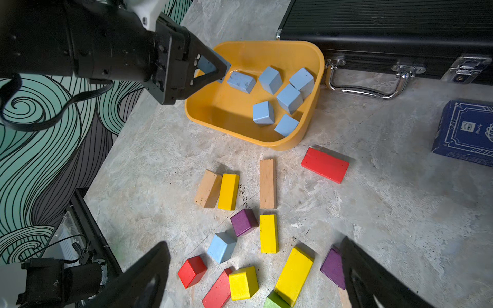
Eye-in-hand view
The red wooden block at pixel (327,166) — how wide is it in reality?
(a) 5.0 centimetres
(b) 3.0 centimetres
(b) 3.0 centimetres
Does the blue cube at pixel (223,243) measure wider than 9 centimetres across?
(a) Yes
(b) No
(b) No
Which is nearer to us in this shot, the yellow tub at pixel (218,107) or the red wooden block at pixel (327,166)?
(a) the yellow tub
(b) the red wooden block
(b) the red wooden block
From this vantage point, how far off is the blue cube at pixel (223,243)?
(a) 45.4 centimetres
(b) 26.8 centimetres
(b) 26.8 centimetres
